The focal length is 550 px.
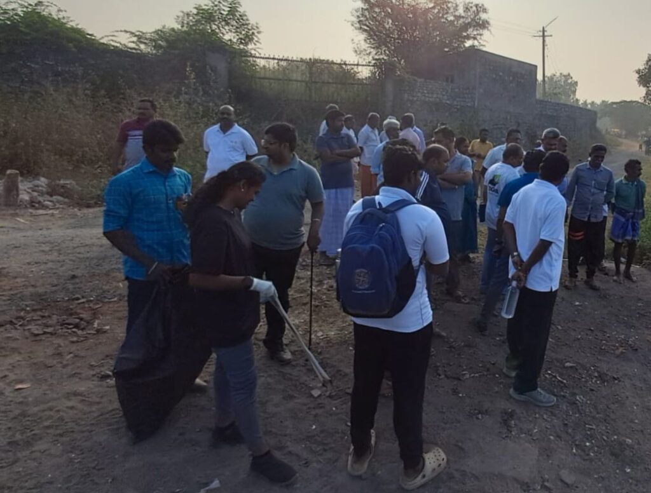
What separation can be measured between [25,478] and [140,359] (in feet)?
2.62

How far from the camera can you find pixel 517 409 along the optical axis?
3697 millimetres

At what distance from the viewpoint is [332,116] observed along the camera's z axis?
616 centimetres

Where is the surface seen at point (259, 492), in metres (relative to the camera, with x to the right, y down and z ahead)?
(-0.33, 1.24, 2.77)

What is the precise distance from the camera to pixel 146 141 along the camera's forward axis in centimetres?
306

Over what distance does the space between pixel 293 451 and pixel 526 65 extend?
24012 mm

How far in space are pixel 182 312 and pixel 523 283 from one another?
2.14 meters

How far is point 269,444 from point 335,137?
156 inches

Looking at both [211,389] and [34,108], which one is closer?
[211,389]

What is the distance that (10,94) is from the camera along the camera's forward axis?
12297mm

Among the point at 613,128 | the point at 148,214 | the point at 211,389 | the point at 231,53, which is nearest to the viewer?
the point at 148,214

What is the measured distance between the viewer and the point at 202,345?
3232 millimetres

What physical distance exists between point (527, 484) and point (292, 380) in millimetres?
1646

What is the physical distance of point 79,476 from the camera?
2.88 meters

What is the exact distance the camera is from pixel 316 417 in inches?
137

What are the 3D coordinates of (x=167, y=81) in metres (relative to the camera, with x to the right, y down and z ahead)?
(-4.16, -4.36, 14.50)

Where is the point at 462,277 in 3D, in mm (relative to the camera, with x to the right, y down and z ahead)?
(1554, 357, 6250)

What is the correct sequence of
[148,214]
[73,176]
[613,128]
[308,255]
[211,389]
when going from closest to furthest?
1. [148,214]
2. [211,389]
3. [308,255]
4. [73,176]
5. [613,128]

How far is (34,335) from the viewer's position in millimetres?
4480

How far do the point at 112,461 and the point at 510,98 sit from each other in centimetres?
2296

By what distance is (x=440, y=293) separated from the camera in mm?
5633

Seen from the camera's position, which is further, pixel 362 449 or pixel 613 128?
pixel 613 128

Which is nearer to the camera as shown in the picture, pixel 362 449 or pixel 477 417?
pixel 362 449
